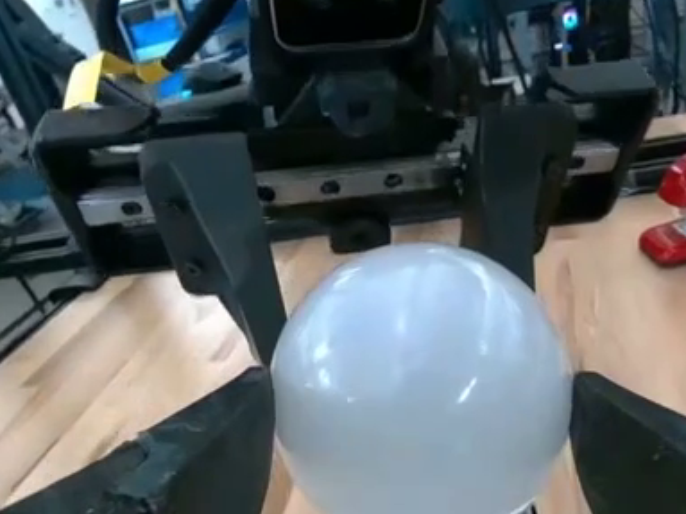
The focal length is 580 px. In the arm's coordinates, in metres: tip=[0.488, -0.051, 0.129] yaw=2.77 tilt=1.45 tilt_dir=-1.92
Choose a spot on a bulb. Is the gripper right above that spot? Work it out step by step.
Bulb: pixel (420, 368)
Where the gripper would land: (425, 395)
Offset right in the picture ~ 0.001 m
Offset up in the picture ~ -0.010 m (measured parallel to the ground, though from here the point appears above the landing spot)
Picture right, in the arm's axes = (cos(yaw), sin(yaw)) = (cos(2.77), sin(2.77)) = (-0.932, 0.363)
Picture up, in the arm's axes = (-sin(yaw), cos(yaw)) = (-0.363, -0.932)
Move = offset right * picture right + offset up * picture up = 0.001 * (-0.932, 0.363) + (-0.010) * (-0.363, -0.932) = (0.003, 0.010) m
New position = tip + move = (0.488, -0.051) + (0.003, 0.010) = (0.491, -0.041) m
Length of the move = sqrt(0.003**2 + 0.010**2) = 0.010 m
Lined up (within 0.02 m)? 0.010 < 0.02, so yes
